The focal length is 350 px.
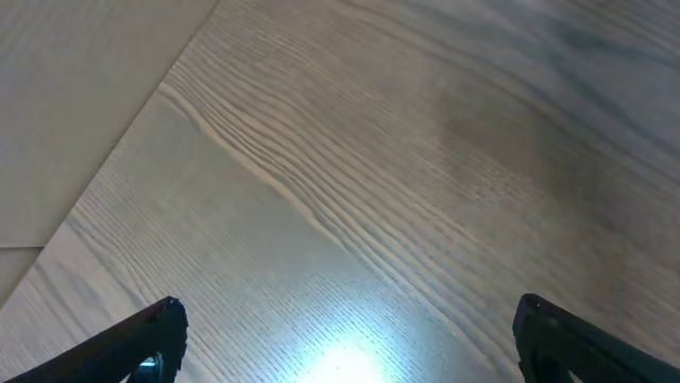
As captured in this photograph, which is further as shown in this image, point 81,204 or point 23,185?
point 81,204

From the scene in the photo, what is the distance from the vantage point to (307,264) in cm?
32.9

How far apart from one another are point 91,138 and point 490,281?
0.455m

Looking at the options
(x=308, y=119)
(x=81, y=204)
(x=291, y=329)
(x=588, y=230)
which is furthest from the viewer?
(x=81, y=204)

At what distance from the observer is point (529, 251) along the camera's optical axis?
282 mm

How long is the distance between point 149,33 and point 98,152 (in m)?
0.154

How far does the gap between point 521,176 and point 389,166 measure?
0.113 m

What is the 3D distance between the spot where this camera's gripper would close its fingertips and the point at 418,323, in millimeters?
225

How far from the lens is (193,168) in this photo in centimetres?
38.0

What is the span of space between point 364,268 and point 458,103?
173 millimetres

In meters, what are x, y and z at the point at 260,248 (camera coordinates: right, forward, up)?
(-0.081, 0.344, -0.056)

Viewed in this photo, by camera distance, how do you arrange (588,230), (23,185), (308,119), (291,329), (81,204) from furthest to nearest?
(81,204)
(23,185)
(308,119)
(291,329)
(588,230)

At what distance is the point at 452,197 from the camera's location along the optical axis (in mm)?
304

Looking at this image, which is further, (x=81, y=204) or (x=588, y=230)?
(x=81, y=204)

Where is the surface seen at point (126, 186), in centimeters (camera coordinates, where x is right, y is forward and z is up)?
(-25.2, 40.1, 0.6)

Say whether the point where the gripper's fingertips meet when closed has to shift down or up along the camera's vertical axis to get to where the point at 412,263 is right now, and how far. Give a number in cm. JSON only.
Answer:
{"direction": "down", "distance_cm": 2.9}

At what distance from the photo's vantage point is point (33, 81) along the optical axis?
0.338 m

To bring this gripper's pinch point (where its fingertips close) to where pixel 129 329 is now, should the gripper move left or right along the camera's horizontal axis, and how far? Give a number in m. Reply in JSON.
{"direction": "left", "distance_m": 0.044}

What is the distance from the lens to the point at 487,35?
318 mm

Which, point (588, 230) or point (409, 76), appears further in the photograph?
point (409, 76)

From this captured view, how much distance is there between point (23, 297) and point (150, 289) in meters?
0.187

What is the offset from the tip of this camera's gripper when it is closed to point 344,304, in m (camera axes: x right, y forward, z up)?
(0.003, 0.219, -0.069)

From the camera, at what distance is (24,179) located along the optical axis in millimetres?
378

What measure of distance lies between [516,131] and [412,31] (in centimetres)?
13.9

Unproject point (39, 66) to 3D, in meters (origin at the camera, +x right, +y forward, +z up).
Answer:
(-0.297, 0.335, 0.123)

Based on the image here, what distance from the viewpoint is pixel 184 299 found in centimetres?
35.9

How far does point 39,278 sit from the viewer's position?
415 millimetres
